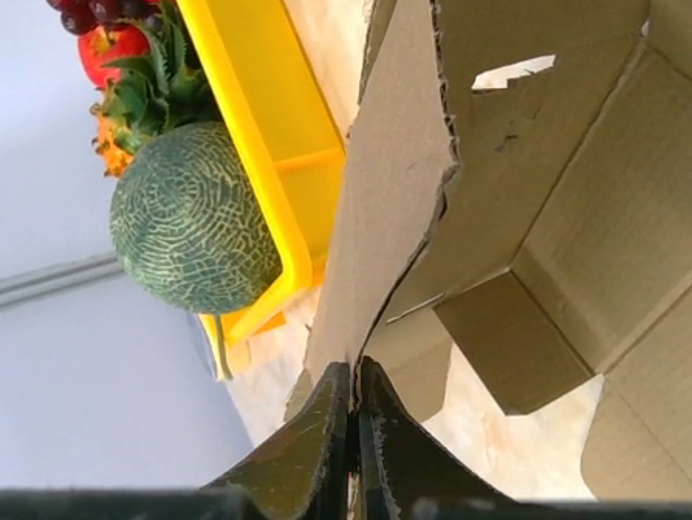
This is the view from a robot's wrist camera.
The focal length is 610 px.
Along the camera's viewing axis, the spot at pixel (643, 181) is 19 centimeters out.
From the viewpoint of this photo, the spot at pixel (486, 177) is 19 centimeters away.
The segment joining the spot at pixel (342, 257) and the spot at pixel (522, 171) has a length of 9 centimeters.
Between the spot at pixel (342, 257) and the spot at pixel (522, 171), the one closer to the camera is the spot at pixel (342, 257).
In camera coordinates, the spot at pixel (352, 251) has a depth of 14 centimeters.
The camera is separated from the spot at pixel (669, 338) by 19 centimeters.
